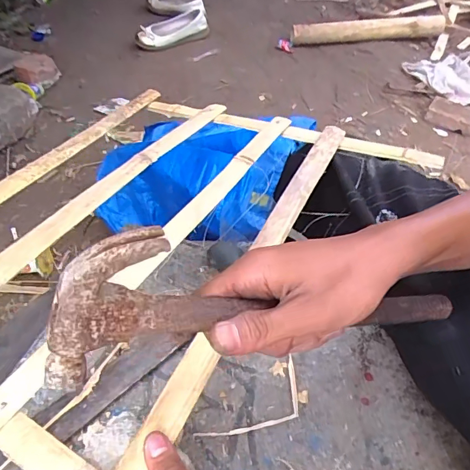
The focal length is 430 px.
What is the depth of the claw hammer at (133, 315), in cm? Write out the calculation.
Edge pixels: (45, 379), (450, 302)
Real span across the view ≈ 27.7 cm
Apparent span = √((450 − 45)² + (379 − 302)²) = 412 px
Depth = focal length × real span / apparent span = 430 × 27.7 / 412 = 28.9 cm
